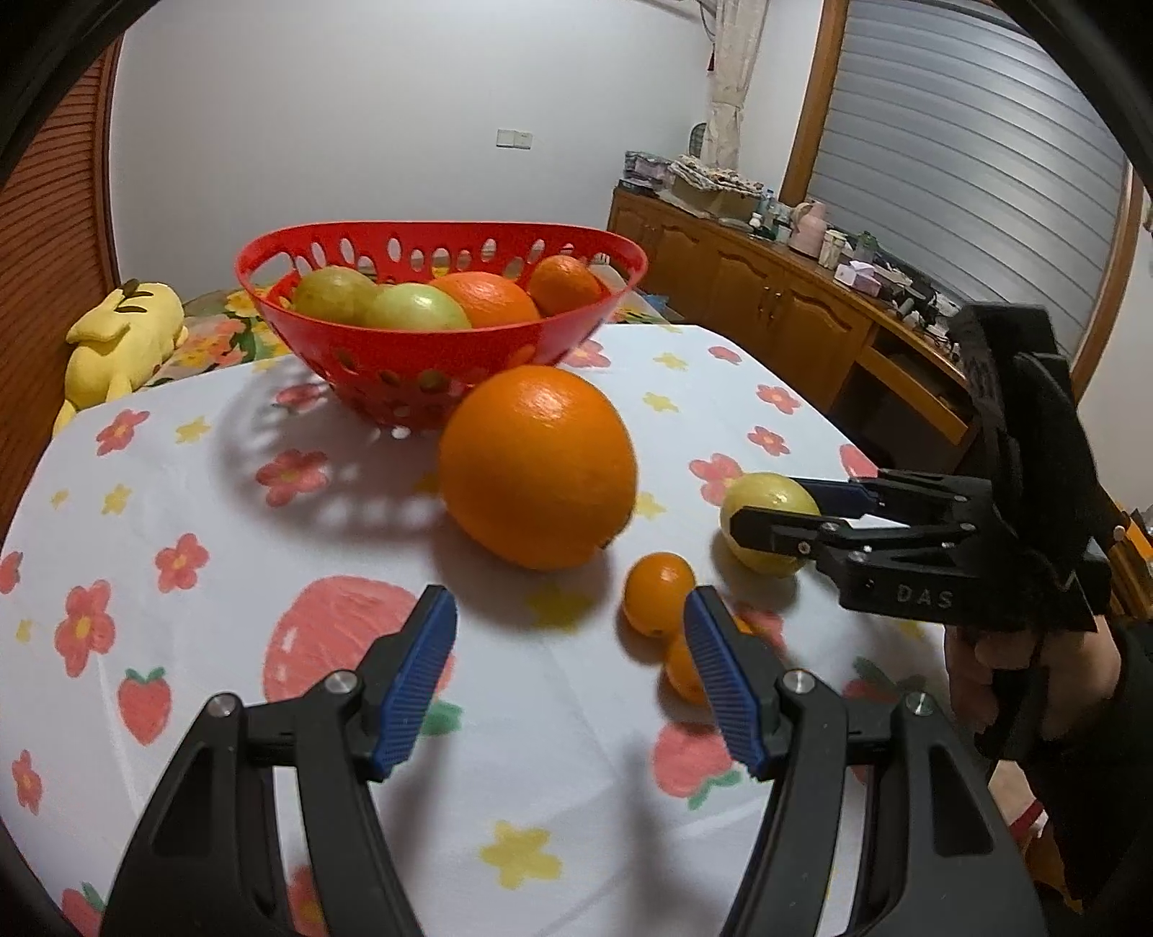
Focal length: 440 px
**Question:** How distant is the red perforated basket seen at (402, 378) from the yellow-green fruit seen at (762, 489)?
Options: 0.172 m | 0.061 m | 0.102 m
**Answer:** 0.172 m

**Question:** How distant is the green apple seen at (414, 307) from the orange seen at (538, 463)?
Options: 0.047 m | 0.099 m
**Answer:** 0.099 m

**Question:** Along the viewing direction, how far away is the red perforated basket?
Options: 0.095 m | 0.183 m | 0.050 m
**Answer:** 0.183 m

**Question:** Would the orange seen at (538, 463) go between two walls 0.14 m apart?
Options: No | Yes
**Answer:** Yes

